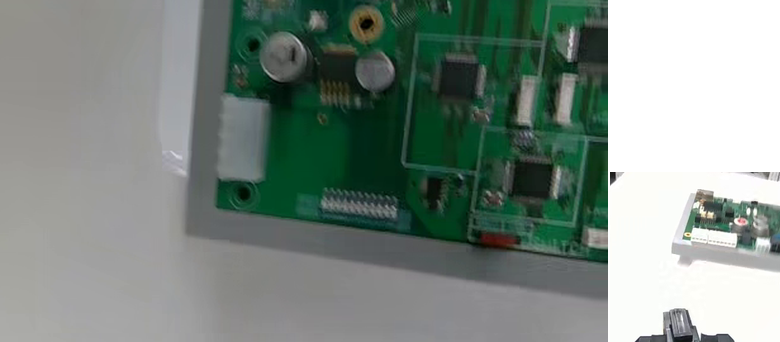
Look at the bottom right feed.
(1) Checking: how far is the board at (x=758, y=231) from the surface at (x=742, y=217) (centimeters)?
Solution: 5.9
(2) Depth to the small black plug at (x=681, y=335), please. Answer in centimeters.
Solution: 10.7
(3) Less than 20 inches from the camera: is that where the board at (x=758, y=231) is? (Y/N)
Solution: Y.
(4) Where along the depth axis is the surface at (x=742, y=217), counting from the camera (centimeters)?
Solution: 40.9
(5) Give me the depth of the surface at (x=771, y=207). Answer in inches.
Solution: 17.9
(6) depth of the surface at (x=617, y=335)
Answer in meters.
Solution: 0.410
